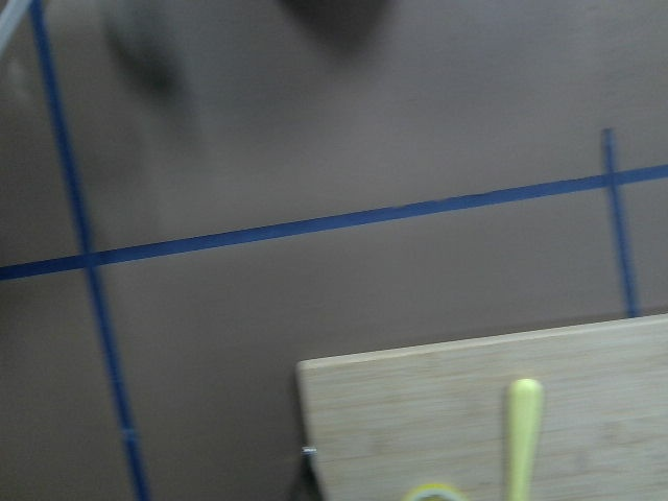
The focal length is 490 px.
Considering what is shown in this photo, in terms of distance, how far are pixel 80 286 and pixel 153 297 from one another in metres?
0.055

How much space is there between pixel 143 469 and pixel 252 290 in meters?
0.161

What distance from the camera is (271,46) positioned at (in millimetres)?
358

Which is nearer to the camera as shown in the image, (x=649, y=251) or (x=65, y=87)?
(x=65, y=87)

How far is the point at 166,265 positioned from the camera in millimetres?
364

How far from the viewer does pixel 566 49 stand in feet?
1.202

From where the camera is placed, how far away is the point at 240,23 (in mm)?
356

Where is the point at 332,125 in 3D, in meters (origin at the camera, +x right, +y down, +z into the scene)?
(-0.002, -0.096, 0.363)

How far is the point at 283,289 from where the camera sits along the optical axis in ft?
1.210

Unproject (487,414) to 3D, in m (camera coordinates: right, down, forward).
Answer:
(0.115, 0.121, 0.365)

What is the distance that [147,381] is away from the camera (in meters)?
0.369

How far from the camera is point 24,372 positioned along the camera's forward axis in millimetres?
365

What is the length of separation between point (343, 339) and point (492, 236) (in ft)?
0.455

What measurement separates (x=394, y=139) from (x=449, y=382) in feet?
0.613

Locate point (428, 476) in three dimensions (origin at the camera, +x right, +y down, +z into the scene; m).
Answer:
(0.071, 0.168, 0.365)

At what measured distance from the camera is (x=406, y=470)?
14.33 inches

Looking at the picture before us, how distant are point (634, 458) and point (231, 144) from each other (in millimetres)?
389

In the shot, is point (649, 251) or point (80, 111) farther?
point (649, 251)

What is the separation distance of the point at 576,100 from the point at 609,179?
2.56 inches

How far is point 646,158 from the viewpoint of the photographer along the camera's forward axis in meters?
0.374
